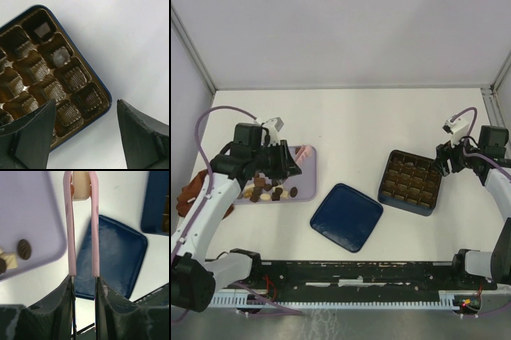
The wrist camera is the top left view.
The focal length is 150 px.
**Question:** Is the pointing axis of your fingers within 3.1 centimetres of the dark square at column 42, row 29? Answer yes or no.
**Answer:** No.

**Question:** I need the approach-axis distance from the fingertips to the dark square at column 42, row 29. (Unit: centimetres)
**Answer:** 13.9 centimetres.

